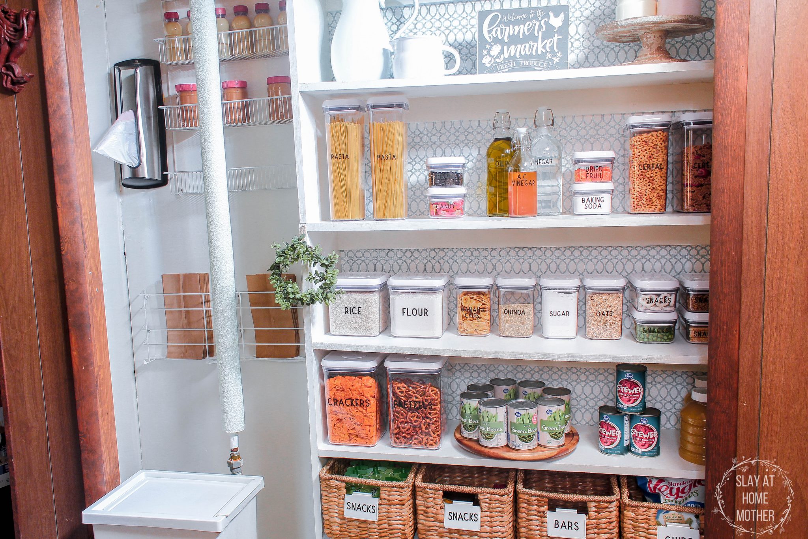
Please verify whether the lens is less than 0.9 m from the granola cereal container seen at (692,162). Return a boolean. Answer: false
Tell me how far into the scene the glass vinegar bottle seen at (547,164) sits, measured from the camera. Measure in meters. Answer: 1.703 m
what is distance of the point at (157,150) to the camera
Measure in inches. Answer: 81.1 in
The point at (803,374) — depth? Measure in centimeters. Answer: 147.3 cm
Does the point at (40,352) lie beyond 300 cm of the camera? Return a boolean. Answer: false
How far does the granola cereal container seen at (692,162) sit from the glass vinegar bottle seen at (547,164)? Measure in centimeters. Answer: 33.3 cm
